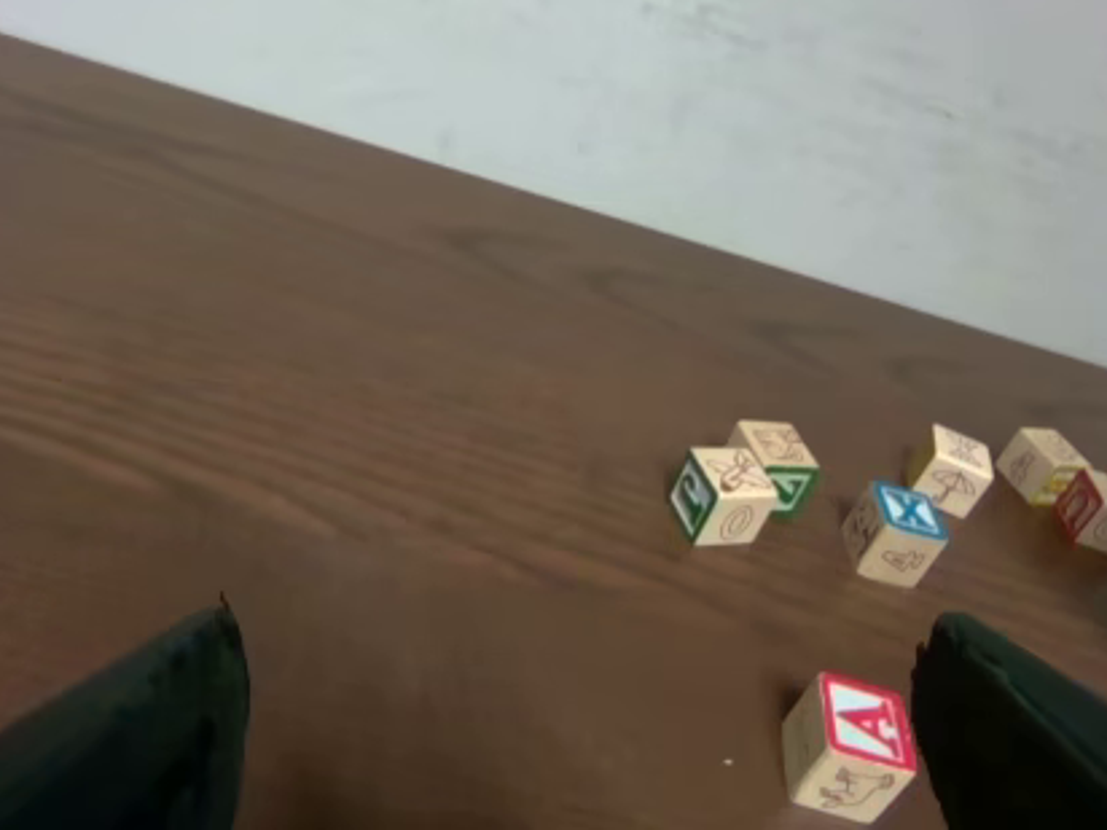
- Ignore everything else; how wide is the block at (890, 533) in metres?
= 0.038
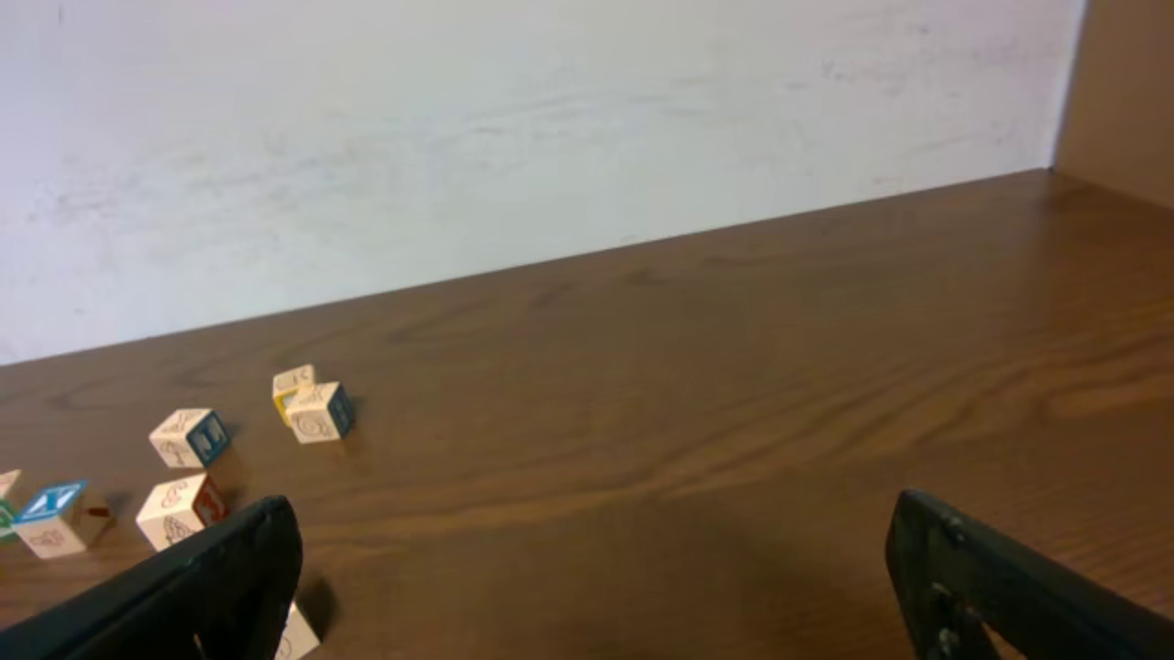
- Ignore everything else; how wide is the cube at (320, 411) in metres?
= 0.040
